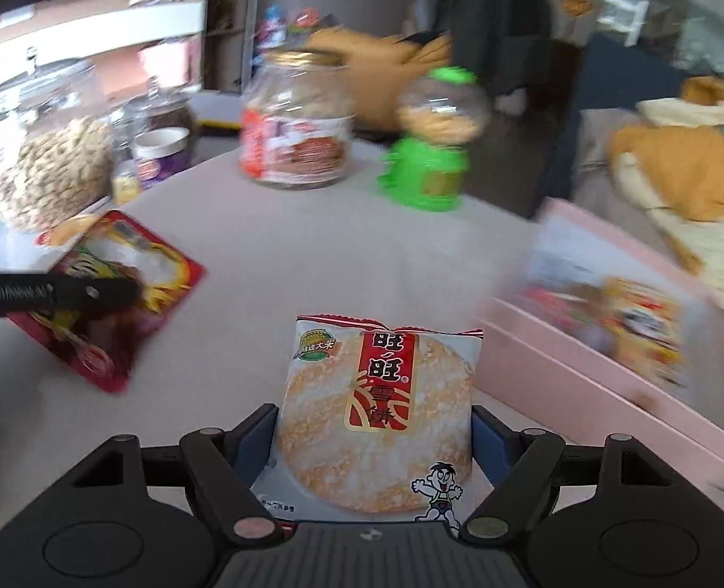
Would you say the white rice-cracker packet at (376, 416) or the spot at (460, 94) is farther from the camera? Reply in plain English.
=> I think the spot at (460, 94).
Let me know the depth of the open pink box at (577, 379). Report lengths in m. No need to be exact. Reply in plain English.
=> About 0.19 meters from the camera.
the depth at the spot at (665, 350), in m? No need to be exact. Reply in plain English.
=> Close to 0.24 meters.
Along the viewing direction, how far away is the spot at (96, 436), in m? No need to be exact. Reply in plain English.
=> I'd say 0.17 meters.
What's the range from the camera to the spot at (181, 63), in m? No need to be exact. Reply in plain English.
=> Approximately 1.77 meters.
distance camera the spot at (320, 40)
Report lengths in m. No need to be exact. Reply in plain English.
=> I'd say 1.39 meters.
Tell me which of the spot at (257, 169) and the spot at (206, 458) is more distant from the lens. Reply in plain English.
=> The spot at (257, 169) is deeper.
Kindly provide the distance between the open pink box at (577, 379) and the spot at (206, 458). Report lengths in m. No need to be exact. Reply in plain English.
=> Just about 0.20 meters.
